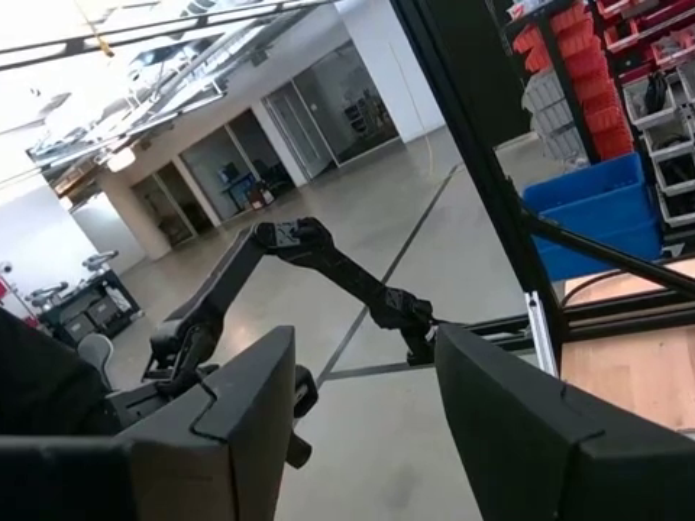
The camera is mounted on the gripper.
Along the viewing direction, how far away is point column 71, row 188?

It's 5.82 m away.

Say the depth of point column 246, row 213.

Looks like 6.80 m.

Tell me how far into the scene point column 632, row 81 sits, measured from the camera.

It's roughly 2.07 m from the lens.

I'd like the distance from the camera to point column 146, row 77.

That's 5.28 m.

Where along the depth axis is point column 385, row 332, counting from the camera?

Maybe 2.93 m.

